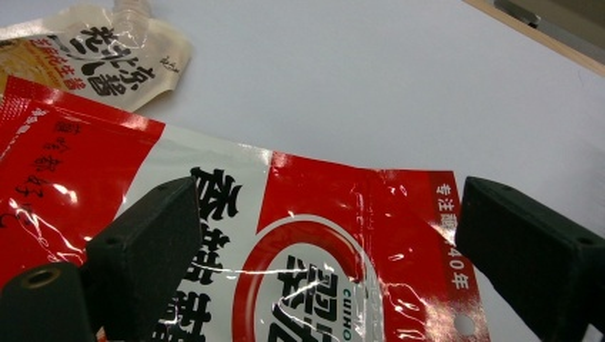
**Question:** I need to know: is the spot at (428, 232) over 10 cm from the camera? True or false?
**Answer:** True.

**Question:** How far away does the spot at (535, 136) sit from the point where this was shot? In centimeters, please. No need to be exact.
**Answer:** 23 cm.

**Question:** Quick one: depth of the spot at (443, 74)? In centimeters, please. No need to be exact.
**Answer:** 25 cm.

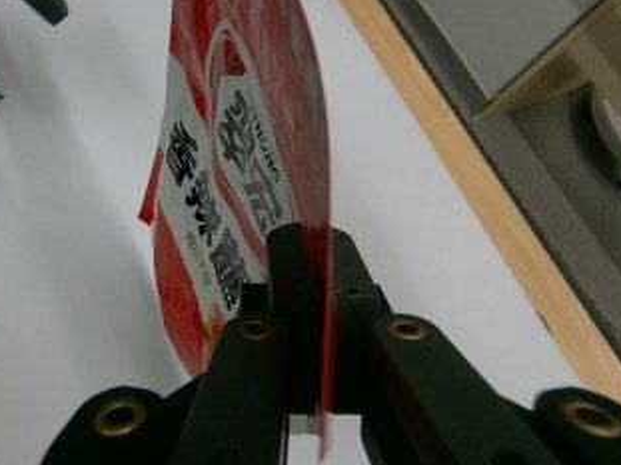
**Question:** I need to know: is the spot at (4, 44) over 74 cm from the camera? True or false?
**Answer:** False.

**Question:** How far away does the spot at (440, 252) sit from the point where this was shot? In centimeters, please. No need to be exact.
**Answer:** 42 cm.

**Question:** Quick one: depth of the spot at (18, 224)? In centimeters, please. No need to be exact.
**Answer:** 28 cm.

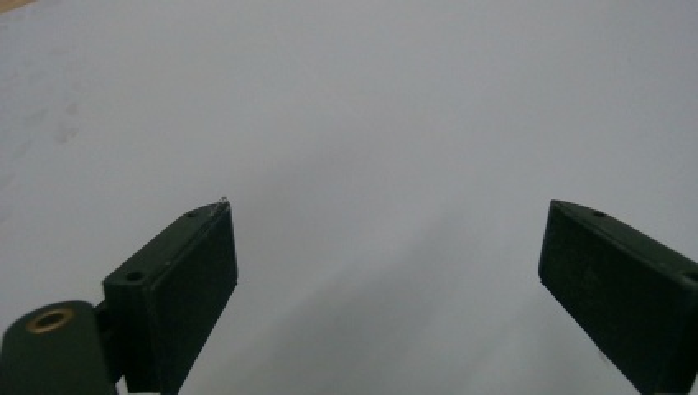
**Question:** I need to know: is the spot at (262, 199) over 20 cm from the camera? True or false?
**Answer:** False.

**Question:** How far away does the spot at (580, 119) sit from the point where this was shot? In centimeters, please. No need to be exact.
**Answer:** 18 cm.

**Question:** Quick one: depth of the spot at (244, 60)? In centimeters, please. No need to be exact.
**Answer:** 23 cm.

